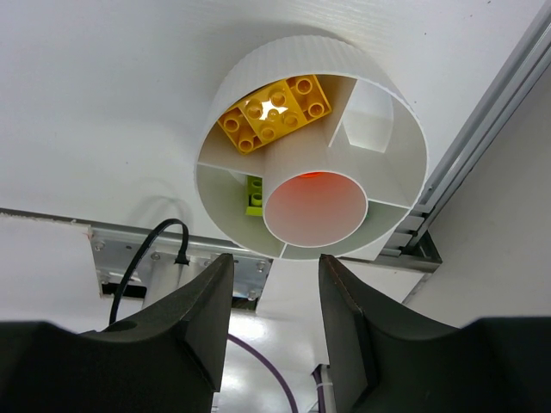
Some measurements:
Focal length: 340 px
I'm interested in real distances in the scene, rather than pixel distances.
From pixel (273, 218) to pixel (406, 268) it is 283mm.
For pixel (406, 268) versus pixel (510, 91), closer to the camera is pixel (510, 91).
Seen from the camera, pixel (383, 389) lies at a depth of 61mm.
